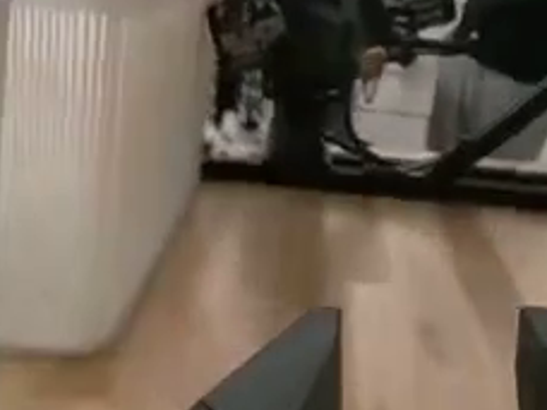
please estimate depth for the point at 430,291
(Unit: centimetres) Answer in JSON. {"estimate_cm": 56.8}
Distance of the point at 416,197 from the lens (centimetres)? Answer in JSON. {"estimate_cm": 76.5}
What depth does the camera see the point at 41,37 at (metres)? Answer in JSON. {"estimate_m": 0.377}
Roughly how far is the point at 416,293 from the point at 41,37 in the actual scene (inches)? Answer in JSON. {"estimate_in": 12.4}
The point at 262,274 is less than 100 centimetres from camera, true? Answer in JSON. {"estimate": true}
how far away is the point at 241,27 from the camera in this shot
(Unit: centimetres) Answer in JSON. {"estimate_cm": 59.0}
